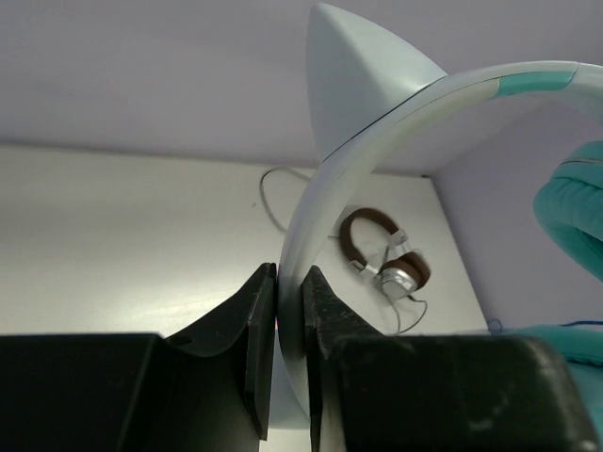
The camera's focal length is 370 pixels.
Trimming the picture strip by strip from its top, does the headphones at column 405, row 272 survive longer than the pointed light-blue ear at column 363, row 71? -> yes
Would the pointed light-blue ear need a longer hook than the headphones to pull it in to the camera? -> no
